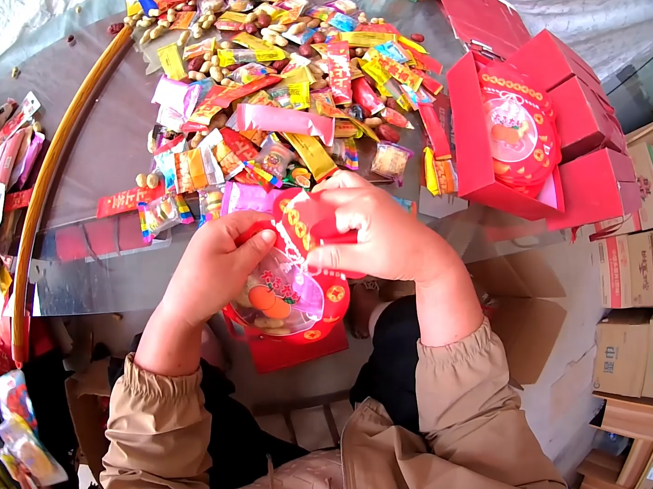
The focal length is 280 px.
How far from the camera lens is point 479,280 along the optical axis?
92.3 centimetres

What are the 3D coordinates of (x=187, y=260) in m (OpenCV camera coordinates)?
(-0.124, 0.014, 0.232)

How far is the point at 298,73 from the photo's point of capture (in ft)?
1.143

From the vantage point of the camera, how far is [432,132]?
1.327ft

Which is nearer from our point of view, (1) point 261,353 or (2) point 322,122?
(2) point 322,122

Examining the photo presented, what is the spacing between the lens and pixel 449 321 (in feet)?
0.830

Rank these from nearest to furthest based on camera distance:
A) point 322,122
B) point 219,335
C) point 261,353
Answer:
point 322,122
point 261,353
point 219,335

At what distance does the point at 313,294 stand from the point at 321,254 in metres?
0.062

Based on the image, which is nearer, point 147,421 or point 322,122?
point 147,421

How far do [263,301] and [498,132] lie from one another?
0.438 m

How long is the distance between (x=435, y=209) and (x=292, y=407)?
794mm

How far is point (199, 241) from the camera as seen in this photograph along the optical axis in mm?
239

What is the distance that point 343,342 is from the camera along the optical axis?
20.91 inches

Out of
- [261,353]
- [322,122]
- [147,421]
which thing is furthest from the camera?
[261,353]

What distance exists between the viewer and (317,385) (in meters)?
0.789

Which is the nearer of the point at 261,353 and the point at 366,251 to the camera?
the point at 366,251

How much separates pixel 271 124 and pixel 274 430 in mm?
854

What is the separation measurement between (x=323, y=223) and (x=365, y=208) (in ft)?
0.130

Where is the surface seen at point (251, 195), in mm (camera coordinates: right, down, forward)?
(-86, -57, 316)

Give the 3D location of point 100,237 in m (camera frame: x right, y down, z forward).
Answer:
(-0.507, -0.019, 0.488)

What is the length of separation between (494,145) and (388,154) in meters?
0.198

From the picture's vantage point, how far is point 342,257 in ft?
0.816

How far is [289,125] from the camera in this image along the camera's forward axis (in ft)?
1.003
